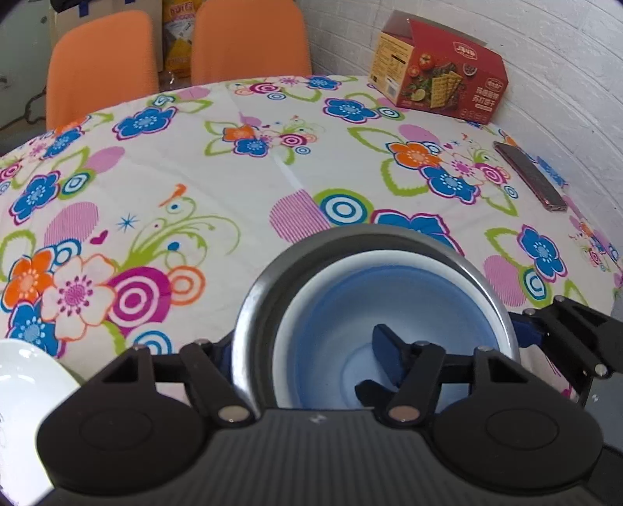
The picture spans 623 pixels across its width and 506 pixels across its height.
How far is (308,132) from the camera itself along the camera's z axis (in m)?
0.312

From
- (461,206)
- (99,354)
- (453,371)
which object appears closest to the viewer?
(453,371)

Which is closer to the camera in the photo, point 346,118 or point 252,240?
point 252,240

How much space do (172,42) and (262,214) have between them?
3.590 feet

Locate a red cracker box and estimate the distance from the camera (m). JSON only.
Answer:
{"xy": [440, 84], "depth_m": 0.388}

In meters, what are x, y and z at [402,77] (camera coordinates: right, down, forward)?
(0.126, -0.282, 0.375)

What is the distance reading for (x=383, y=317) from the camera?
5.92 inches

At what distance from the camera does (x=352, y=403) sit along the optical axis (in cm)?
13.7

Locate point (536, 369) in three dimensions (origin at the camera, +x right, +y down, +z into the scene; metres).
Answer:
(0.173, 0.090, 0.173)

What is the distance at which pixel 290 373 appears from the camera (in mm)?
112

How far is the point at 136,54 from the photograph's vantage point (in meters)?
0.503

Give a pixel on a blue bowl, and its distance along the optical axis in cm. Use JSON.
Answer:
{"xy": [409, 304], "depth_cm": 14.7}

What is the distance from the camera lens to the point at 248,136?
289 mm

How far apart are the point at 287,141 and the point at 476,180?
235 millimetres

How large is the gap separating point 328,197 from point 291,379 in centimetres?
17.1

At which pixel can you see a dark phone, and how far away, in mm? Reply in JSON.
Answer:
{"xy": [530, 181], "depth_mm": 348}

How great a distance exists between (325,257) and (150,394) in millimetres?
97

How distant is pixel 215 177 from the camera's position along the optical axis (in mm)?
240

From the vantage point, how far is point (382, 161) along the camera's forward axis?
300 millimetres

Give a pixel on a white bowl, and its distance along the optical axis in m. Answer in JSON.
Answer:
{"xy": [312, 288], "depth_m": 0.126}

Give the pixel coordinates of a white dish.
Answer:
[27, 374]

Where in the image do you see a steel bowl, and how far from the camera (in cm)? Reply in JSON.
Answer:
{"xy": [253, 311], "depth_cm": 11.4}

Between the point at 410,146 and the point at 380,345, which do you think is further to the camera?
the point at 410,146
